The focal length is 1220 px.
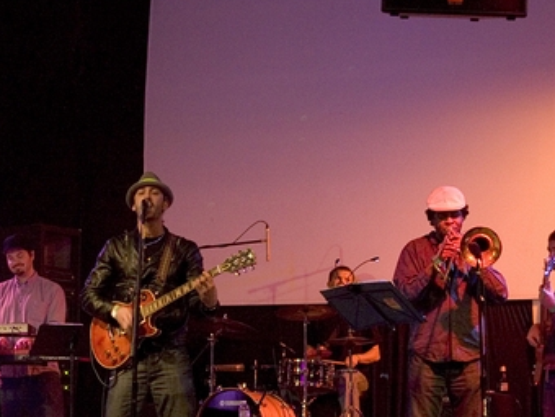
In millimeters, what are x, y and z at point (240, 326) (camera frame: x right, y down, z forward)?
(-284, 907, 9428)

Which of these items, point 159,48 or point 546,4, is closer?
point 546,4

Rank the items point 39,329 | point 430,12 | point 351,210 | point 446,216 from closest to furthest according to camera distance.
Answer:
point 430,12 < point 446,216 < point 39,329 < point 351,210

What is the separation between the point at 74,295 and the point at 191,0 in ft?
10.2

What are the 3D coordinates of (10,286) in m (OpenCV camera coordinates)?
(-2.38, 0.70, 10.81)

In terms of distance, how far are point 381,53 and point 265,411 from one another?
3484 millimetres

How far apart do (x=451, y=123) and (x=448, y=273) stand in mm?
3251

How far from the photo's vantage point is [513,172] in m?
10.1

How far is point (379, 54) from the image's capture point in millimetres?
10893

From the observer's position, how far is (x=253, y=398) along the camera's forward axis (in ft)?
30.2

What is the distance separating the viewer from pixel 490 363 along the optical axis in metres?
10.3

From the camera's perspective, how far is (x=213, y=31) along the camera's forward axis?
1178cm

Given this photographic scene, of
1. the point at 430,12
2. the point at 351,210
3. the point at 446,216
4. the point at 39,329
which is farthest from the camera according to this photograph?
the point at 351,210

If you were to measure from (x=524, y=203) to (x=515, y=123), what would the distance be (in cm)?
68

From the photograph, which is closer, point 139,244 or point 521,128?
point 139,244

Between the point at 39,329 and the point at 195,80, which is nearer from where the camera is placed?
the point at 39,329

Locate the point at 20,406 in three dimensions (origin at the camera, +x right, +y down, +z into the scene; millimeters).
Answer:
(-2171, 1668, 10245)

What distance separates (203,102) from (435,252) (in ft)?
15.2

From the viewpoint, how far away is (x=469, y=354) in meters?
7.52

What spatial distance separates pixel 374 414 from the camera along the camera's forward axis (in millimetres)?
10485

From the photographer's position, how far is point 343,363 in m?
10.1

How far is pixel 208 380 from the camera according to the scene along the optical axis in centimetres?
1083

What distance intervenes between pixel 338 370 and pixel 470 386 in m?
2.58
